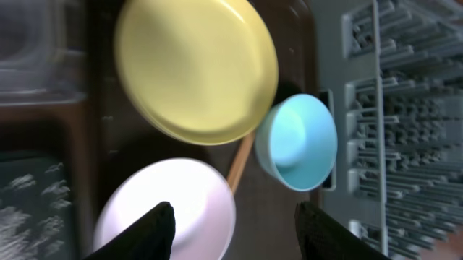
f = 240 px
From the jaws, how far left or right is the yellow plate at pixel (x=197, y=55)? A rough figure will do. Left: 4 cm.
Find the gripper-frame vertical offset from the pointing axis to the yellow plate. A rough figure will do. Up: 3 cm.
Distance, please: fingertips to the blue bowl at pixel (x=296, y=136). A rough figure will do. Approx. 26 cm.
Check whether the white bowl at pixel (x=181, y=180) sits less than 7.7 cm away from the jaw tips. Answer yes or no. No.
How far ahead of the fingertips is the yellow plate, measured along the gripper's pointing direction? A rough figure will do. Approx. 21 cm.
